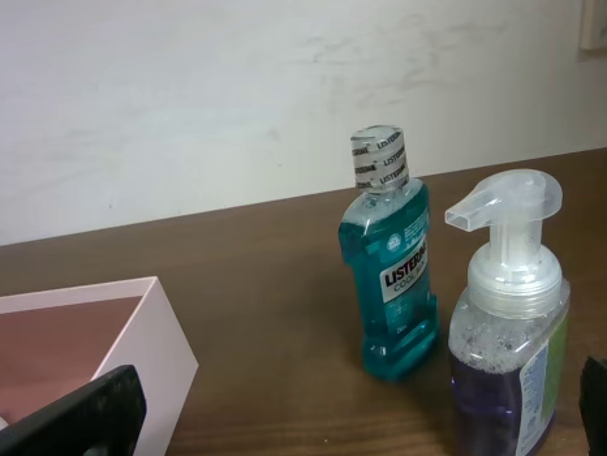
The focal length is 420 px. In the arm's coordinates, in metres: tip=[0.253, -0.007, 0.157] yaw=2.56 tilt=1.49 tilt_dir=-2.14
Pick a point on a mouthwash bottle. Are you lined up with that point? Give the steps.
Mouthwash bottle: at (382, 232)
Where the gripper would land if lowered vertically: below the picture
Error right in the picture ~ 0.014 m
Error up in the picture ~ 0.154 m
Picture right, in the arm's axes = (cos(yaw), sin(yaw)) = (cos(2.56), sin(2.56)) = (-0.836, 0.549)
Picture up, in the arm's axes = (-sin(yaw), cos(yaw)) = (-0.549, -0.836)
Move = error right * picture right + error up * picture up = 0.014 * (-0.836, 0.549) + 0.154 * (-0.549, -0.836) = (-0.096, -0.121) m
Target = tip + move = (0.253, -0.007) + (-0.096, -0.121) = (0.157, -0.128) m
Length of the move = sqrt((-0.096)**2 + (-0.121)**2) = 0.154 m
Lined up (within 0.02 m)? 0.154 >= 0.02, so no
